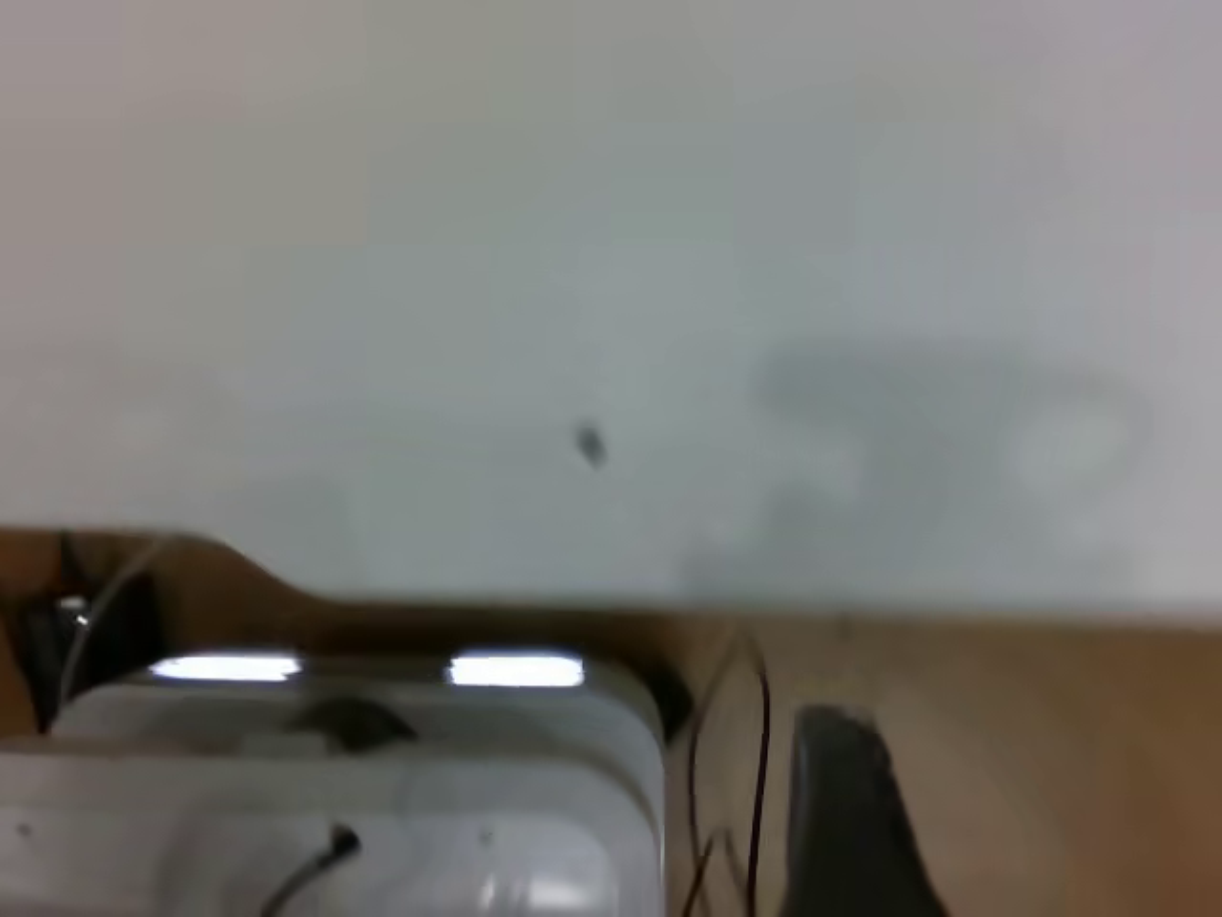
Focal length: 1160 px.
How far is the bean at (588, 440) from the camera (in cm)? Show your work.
Physical span ≈ 1.8 cm
Edges: (579, 422), (601, 465)
Span in pixels = √((601 − 579)² + (465 − 422)²) = 48 px
Depth = focal length × physical span / span in pixels = 1160 × 1.8 / 48 = 43.5 cm
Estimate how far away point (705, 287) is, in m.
0.431
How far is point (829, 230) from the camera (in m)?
0.426
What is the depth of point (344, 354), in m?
0.442
